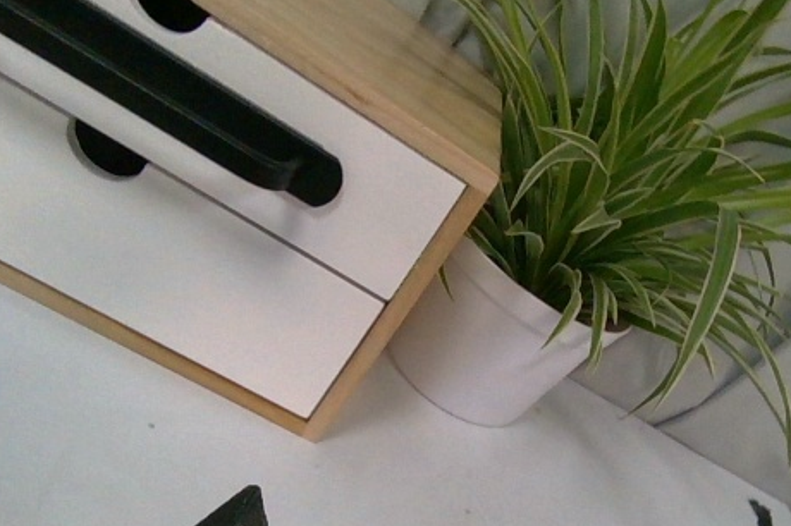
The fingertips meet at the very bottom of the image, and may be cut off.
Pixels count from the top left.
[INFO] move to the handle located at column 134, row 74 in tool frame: 15.7 cm left; 2.5 cm up; 23.7 cm forward
